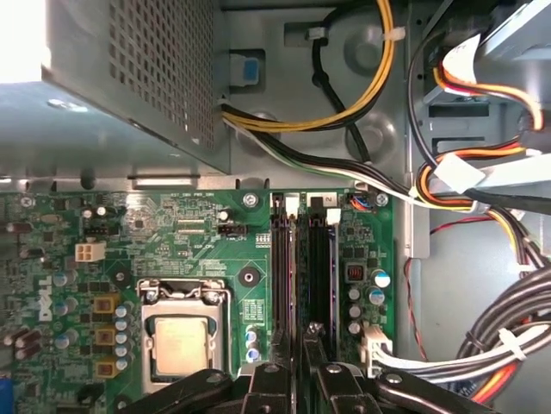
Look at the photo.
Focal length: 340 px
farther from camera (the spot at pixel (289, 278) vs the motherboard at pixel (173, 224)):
motherboard at pixel (173, 224)
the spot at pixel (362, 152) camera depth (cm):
20
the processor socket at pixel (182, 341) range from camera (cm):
19
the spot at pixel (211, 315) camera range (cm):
19
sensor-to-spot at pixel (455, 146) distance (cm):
19
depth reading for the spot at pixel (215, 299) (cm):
19
